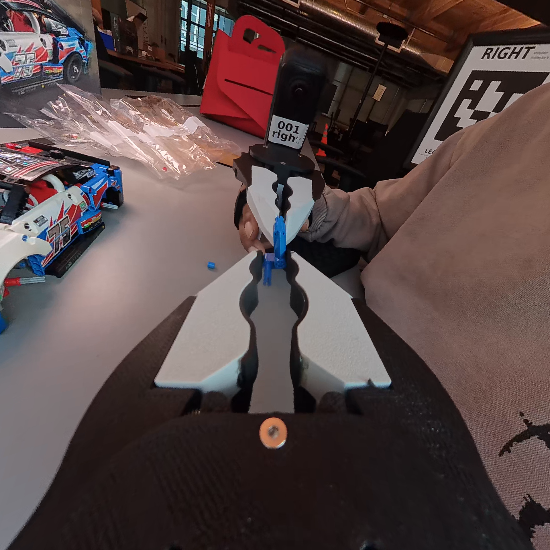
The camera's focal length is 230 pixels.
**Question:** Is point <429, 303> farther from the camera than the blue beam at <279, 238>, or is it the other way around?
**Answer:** Probably point <429, 303>.

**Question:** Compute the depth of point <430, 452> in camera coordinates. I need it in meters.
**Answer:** The camera is 0.051 m from point <430, 452>.

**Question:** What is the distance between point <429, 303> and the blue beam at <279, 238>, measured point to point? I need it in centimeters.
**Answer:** Straight line: 19.3 cm.

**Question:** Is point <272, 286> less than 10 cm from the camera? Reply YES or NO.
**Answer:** NO

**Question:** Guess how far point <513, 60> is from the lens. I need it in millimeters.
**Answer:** Roughly 505 mm from the viewpoint.

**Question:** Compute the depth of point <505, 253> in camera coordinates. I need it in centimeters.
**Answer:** Close to 20.0 cm.

